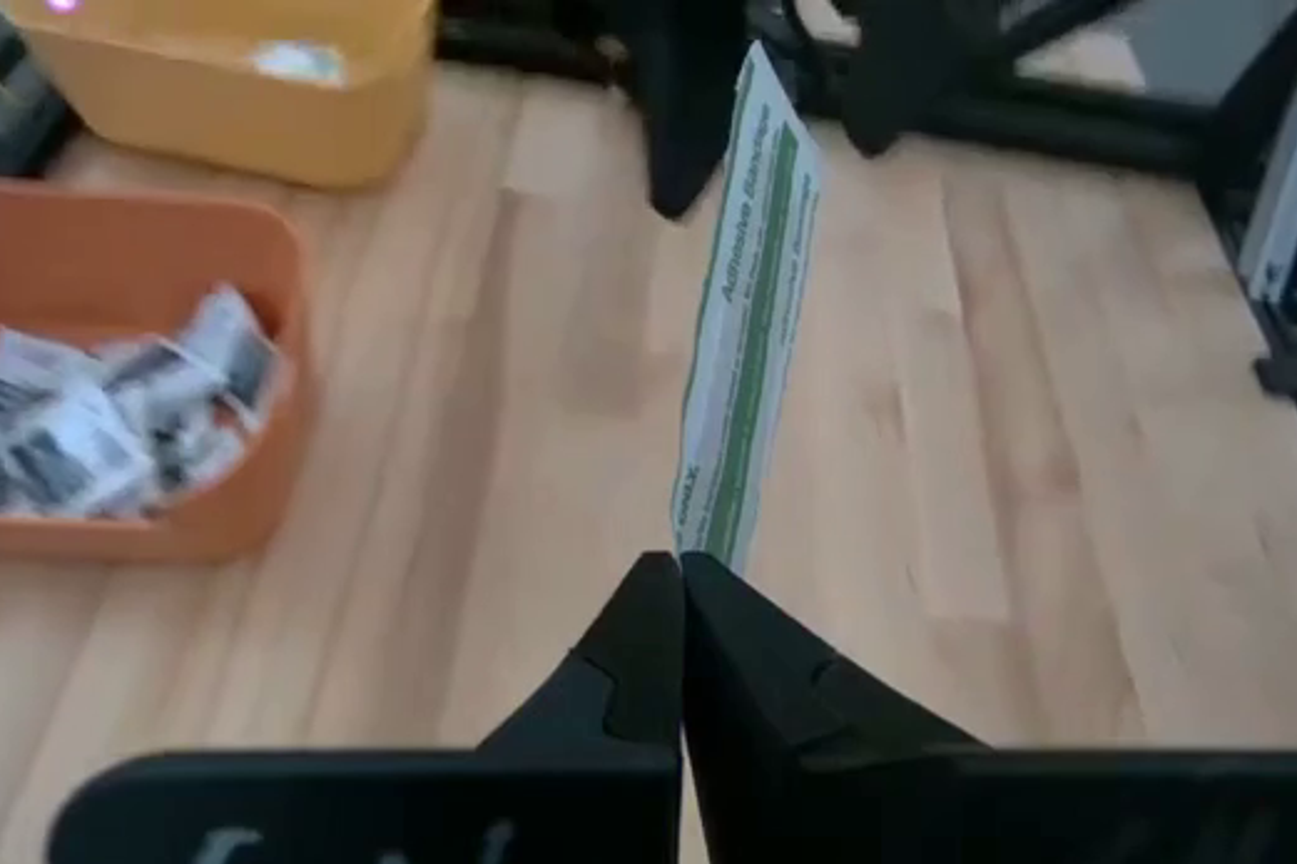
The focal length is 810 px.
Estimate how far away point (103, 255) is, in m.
0.35
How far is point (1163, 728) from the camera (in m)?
0.35
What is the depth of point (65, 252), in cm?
35.3
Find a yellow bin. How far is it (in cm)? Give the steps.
Location: (150, 65)
Edges: (63, 93), (424, 93)
Size in pixels = 424 - 63 = 361 px
True size ≈ 19.0 cm
Depth = focal length × true size / size in pixels = 810 × 19.0 / 361 = 42.6 cm
